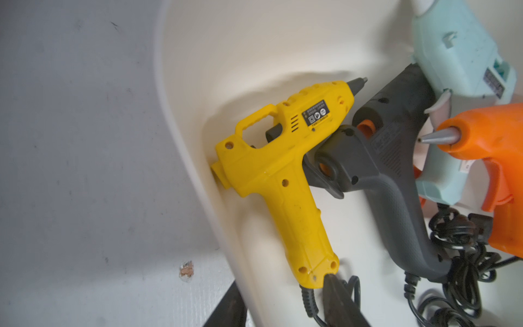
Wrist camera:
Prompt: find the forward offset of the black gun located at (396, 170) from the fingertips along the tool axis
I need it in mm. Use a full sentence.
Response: In the pointing direction, the distance still to close between the jaws and the black gun located at (396, 170) is 56 mm.

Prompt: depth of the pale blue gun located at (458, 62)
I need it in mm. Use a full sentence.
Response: The scene depth at the pale blue gun located at (458, 62) is 122 mm.

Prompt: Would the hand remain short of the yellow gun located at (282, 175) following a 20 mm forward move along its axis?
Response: Yep

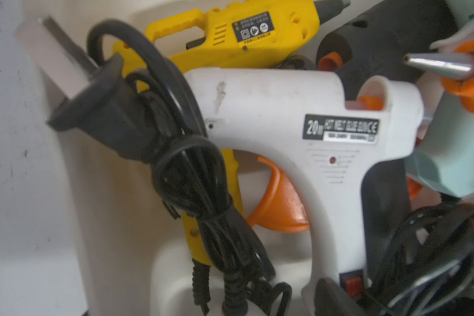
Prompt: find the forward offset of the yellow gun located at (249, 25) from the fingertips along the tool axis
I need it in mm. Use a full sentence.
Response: In the pointing direction, the distance still to close between the jaws and the yellow gun located at (249, 25) is 58 mm.

